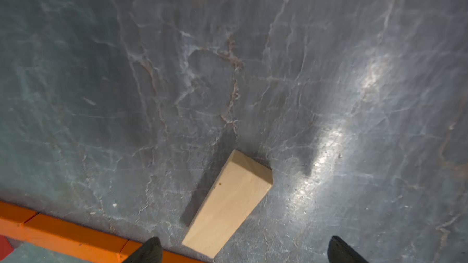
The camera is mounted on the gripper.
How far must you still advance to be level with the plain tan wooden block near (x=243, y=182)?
Roughly 2.6 cm.
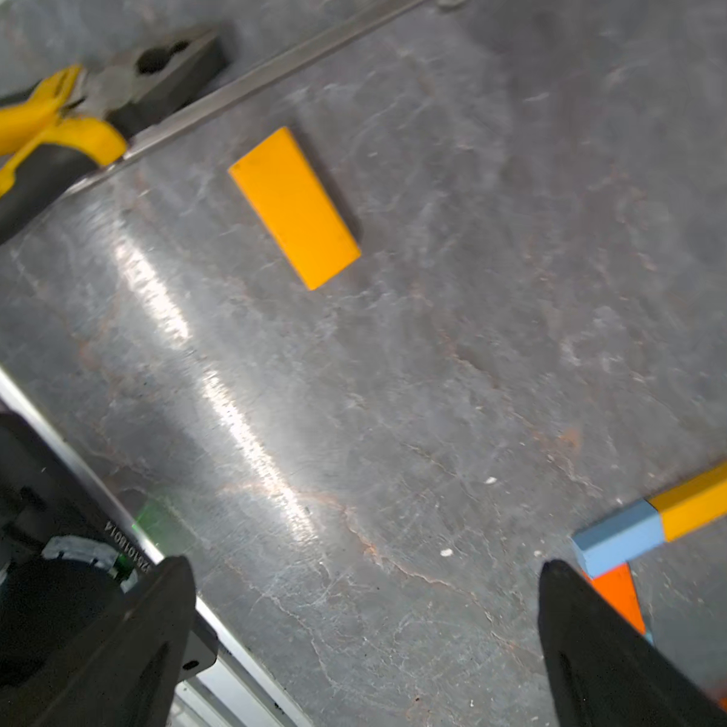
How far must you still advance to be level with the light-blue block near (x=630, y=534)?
Roughly 13.9 cm.
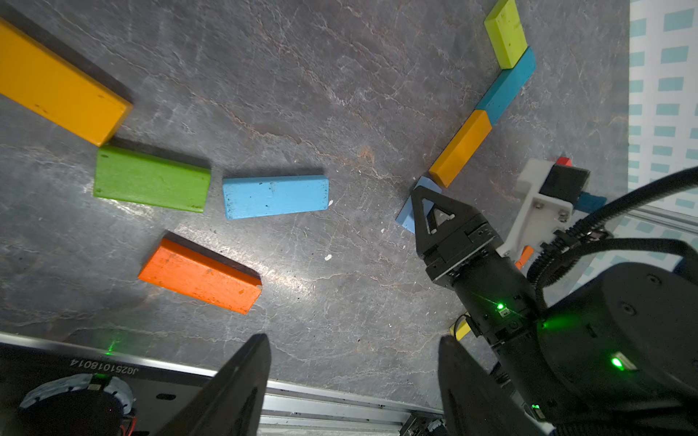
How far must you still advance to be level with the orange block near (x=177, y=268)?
Roughly 8.9 cm.
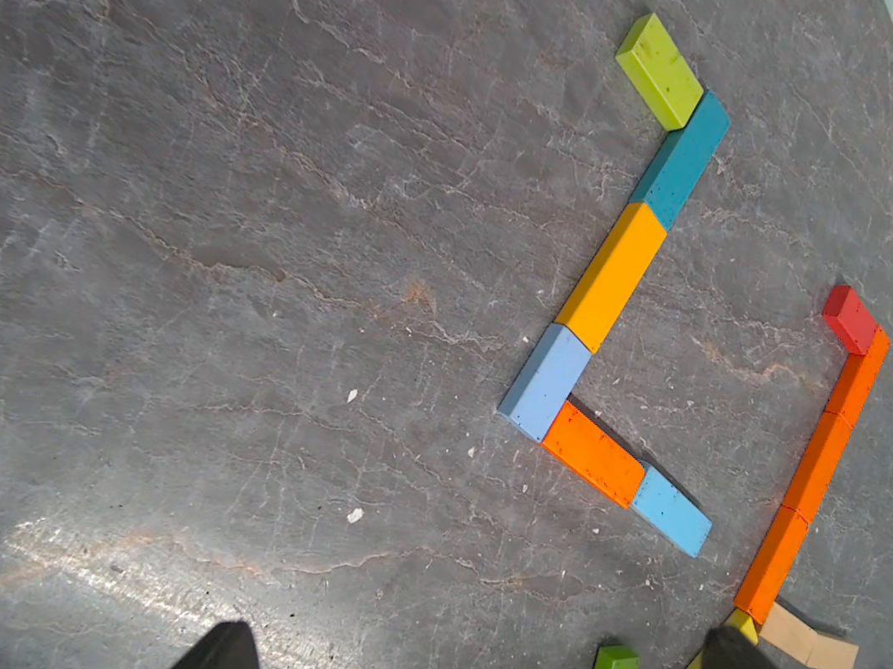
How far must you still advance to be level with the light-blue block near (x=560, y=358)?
Roughly 22.7 cm.
